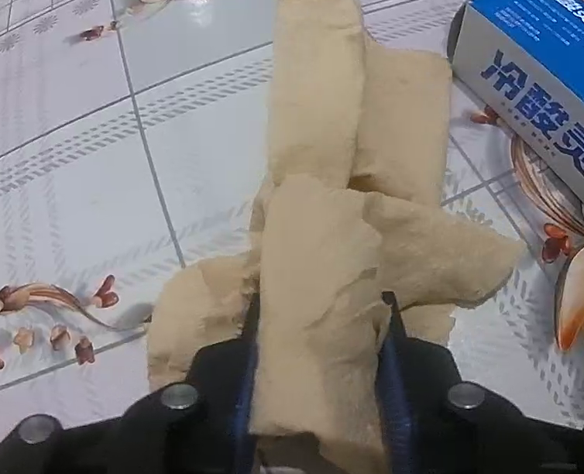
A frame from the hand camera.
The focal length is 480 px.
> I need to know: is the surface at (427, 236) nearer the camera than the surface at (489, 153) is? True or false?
True
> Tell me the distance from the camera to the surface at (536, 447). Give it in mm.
65
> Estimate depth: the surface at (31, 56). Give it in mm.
198
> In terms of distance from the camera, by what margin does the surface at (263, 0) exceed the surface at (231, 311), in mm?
83
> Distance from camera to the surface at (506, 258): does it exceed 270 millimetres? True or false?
False
